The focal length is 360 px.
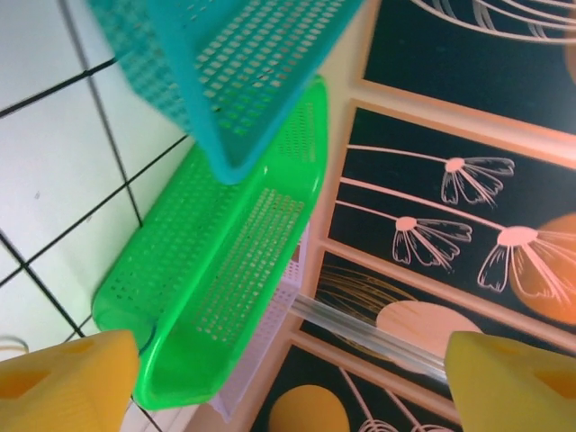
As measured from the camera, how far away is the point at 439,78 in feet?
1.516

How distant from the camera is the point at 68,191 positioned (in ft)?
0.853

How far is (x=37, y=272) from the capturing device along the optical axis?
0.853ft

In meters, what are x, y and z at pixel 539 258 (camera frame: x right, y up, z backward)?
(0.408, -0.066, -0.567)

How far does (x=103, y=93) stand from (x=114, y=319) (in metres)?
0.186

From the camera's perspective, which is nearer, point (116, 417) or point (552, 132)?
point (116, 417)

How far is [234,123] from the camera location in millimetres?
286

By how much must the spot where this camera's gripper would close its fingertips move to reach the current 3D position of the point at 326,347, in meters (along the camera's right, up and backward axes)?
(0.100, -0.294, -0.804)

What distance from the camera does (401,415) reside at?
79.8 centimetres

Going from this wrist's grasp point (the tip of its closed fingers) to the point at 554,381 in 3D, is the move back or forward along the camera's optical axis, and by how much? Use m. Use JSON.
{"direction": "back", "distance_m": 0.024}

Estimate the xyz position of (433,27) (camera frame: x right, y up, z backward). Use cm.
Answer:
(17.8, 23.1, -42.8)

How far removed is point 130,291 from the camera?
1.005 feet

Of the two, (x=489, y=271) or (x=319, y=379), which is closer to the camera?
(x=489, y=271)

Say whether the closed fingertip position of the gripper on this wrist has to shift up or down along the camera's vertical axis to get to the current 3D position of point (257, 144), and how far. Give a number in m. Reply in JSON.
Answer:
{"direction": "up", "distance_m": 0.092}

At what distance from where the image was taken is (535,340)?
687 millimetres

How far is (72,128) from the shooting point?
0.244 m

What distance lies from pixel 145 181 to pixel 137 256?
0.229 feet

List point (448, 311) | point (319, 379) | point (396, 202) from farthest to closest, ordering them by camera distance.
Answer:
point (319, 379) → point (448, 311) → point (396, 202)

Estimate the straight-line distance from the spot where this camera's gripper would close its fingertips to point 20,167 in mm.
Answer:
221

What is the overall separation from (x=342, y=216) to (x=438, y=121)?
0.263 meters

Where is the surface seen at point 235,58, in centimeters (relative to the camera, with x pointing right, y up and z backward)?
(-4.6, 14.3, -31.7)

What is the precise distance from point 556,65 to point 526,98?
1.73 inches

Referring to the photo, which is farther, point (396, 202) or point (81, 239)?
point (396, 202)

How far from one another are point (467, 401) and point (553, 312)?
0.701 meters

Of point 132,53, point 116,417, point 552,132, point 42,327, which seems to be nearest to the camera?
point 116,417

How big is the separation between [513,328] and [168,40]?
31.01 inches

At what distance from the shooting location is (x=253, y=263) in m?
0.536
